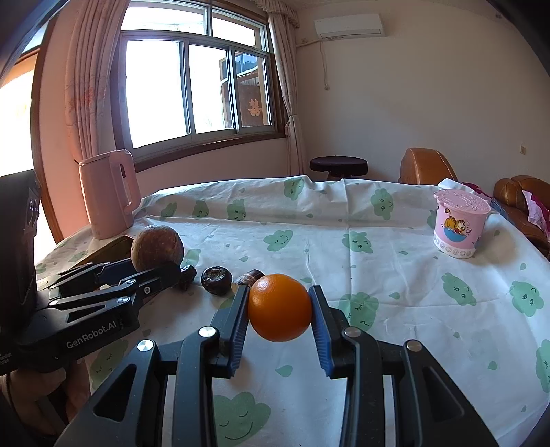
Operator: Estimate how far from the lens the spot at (237, 140) is.
Robot: 169 centimeters
Operator: Which one is more in the foreground, the spot at (262, 175) or the spot at (173, 256)?
Robot: The spot at (173, 256)
Operator: When you look at this picture and think about how far things are from the camera, which would you say is nearer, the spot at (140, 303) or the spot at (306, 143)?
Robot: The spot at (140, 303)
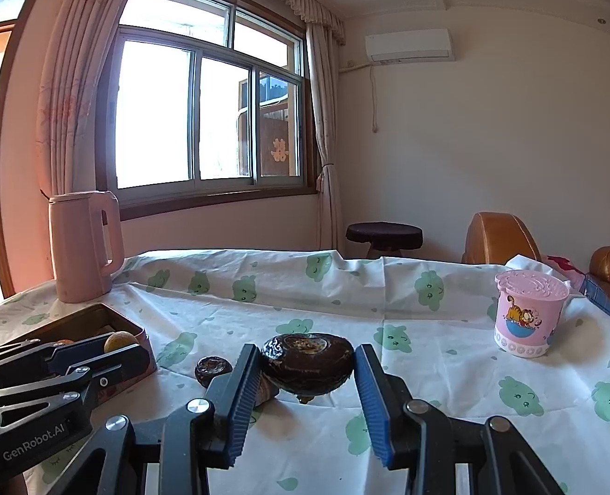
Operator: Estimate how far from the lens the spot at (486, 292) is.
Robot: 36 centimeters
Operator: Which one is more in the foreground, the spot at (479, 432) or the spot at (464, 229)?
Robot: The spot at (479, 432)
Operator: When you look at this picture and think about how far things are from the camera, which would you say is nearer, the spot at (427, 369) or the spot at (301, 57)?
Robot: The spot at (427, 369)
